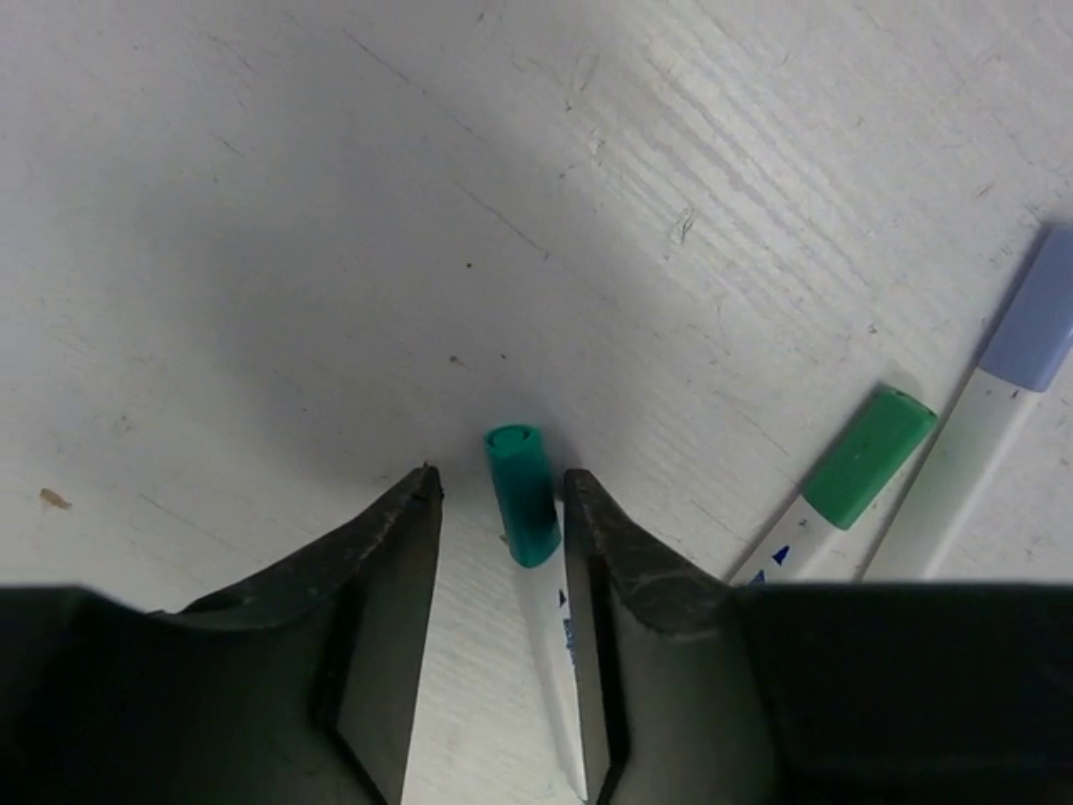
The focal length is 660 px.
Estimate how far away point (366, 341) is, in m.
0.135
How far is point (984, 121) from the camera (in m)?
0.116
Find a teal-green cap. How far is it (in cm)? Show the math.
Pixel: (520, 465)
Opposite edges: (499, 501), (553, 488)
Apparent size = sqrt((553 - 499)**2 + (501 - 488)**2) = 56 px
True size ~ 1.2 cm
Distance = focal length * true size / apparent size = 660 * 1.2 / 56 = 14.1 cm
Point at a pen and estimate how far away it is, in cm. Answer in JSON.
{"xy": [1026, 351], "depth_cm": 12.8}
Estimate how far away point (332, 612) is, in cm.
7.4
